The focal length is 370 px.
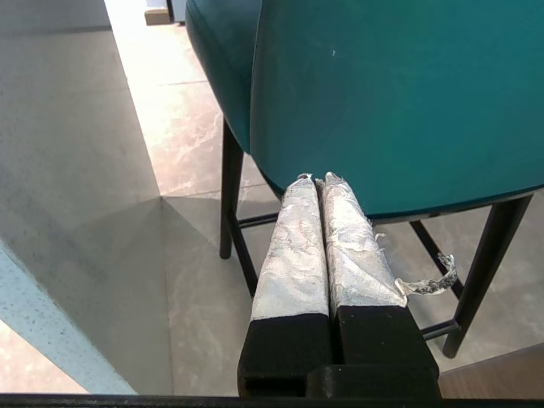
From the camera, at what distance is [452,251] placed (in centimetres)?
98.5

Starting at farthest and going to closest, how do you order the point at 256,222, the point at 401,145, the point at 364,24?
the point at 256,222 > the point at 401,145 > the point at 364,24

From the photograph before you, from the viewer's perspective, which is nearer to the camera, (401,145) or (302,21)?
(302,21)

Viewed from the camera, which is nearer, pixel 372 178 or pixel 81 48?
pixel 372 178

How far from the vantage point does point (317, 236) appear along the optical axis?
10.2 cm

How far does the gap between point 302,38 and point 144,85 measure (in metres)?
1.40

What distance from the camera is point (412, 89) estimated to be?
201 millimetres

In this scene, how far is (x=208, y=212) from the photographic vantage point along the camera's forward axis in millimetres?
1026

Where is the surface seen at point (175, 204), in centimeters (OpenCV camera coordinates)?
(-26.9, 0.3, 103.8)

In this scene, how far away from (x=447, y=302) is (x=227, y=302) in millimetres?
532

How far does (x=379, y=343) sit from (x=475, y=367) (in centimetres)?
86.9

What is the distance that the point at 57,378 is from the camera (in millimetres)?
709

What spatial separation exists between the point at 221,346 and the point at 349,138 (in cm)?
65.6

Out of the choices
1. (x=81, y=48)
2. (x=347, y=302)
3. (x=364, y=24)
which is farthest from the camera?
(x=81, y=48)

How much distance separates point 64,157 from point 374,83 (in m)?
0.29

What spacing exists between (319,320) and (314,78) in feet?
0.56

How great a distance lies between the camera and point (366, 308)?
0.08 meters

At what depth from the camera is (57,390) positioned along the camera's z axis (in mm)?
715

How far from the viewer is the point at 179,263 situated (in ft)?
2.98

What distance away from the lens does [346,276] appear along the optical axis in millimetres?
86

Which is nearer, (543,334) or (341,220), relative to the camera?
(341,220)

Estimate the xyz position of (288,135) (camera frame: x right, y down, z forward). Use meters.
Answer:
(0.011, -0.047, 0.255)

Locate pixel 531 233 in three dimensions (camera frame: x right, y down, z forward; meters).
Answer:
(0.733, 0.084, 1.004)
